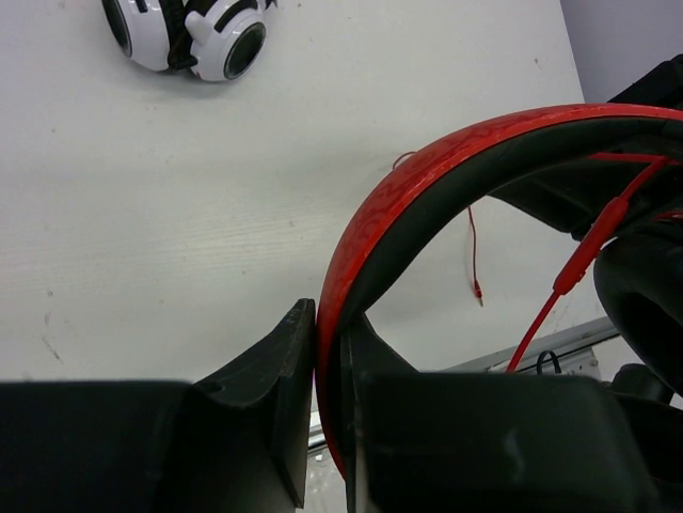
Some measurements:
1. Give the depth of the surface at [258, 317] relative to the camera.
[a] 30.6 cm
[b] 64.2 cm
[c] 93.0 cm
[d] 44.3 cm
[d] 44.3 cm
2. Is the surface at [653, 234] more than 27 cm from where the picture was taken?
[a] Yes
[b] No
[b] No
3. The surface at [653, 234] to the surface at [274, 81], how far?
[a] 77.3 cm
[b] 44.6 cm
[b] 44.6 cm
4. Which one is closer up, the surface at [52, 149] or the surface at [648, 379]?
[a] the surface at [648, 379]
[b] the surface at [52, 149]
[b] the surface at [52, 149]
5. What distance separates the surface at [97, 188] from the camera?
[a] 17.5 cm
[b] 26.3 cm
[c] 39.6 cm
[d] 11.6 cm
[c] 39.6 cm
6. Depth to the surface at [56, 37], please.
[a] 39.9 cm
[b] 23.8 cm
[a] 39.9 cm
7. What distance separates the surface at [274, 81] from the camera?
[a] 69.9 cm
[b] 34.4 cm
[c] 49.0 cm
[c] 49.0 cm
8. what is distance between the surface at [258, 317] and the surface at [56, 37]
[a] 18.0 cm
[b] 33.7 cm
[b] 33.7 cm
